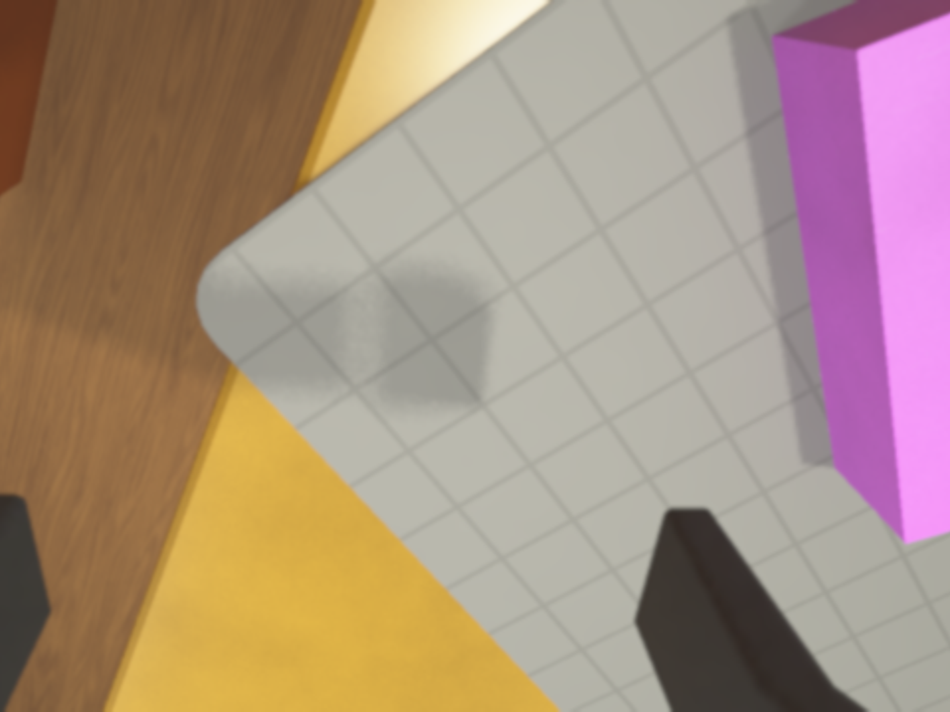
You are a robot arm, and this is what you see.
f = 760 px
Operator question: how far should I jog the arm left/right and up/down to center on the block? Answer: Right by 3.5 inches, up by 1.4 inches.
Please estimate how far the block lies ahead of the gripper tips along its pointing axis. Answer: 1.3 inches.
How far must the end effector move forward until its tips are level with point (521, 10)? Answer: 2.4 inches.
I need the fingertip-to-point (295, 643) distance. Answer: 4.1 inches.
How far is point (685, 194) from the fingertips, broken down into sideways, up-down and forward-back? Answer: Right by 2.5 inches, up by 1.4 inches, forward by 2.3 inches.
